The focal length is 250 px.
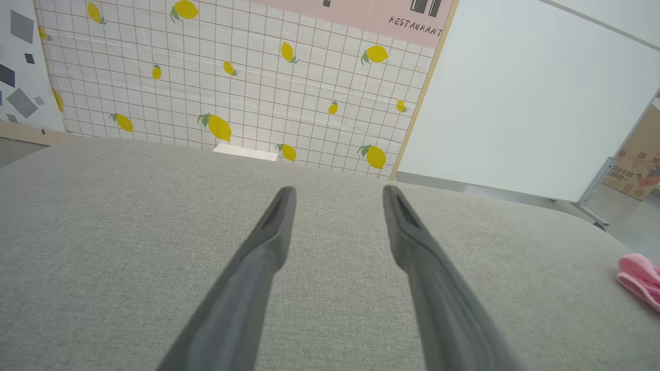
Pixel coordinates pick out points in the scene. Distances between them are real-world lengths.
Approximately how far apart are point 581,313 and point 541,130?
1.133 m

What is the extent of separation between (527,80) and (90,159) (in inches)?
54.00

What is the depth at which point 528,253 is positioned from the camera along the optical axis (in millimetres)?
350

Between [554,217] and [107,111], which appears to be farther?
[107,111]

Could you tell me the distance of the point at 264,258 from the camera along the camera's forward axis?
75 millimetres

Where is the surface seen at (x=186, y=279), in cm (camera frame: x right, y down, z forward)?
(-12.3, 9.0, 21.4)

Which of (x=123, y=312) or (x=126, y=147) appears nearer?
(x=123, y=312)

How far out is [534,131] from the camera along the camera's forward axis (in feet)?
3.638

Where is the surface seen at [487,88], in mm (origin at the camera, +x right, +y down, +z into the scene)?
(647, -355, 1011)

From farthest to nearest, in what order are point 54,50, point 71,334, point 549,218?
point 54,50 → point 549,218 → point 71,334

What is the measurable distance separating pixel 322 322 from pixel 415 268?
0.532ft

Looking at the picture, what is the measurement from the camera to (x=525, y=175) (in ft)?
4.019

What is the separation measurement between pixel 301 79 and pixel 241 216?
26.17 inches

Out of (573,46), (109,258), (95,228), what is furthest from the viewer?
(573,46)

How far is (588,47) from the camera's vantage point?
94.0 cm

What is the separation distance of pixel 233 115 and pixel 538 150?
53.62 inches

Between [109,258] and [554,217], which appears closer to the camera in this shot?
[109,258]

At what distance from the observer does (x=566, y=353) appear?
22.5 cm

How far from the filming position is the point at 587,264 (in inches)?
14.20

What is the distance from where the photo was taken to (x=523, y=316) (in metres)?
0.253

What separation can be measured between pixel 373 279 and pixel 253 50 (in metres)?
0.798

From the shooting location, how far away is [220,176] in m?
0.367

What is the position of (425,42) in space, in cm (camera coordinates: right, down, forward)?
(31.2, -43.1, 80.2)
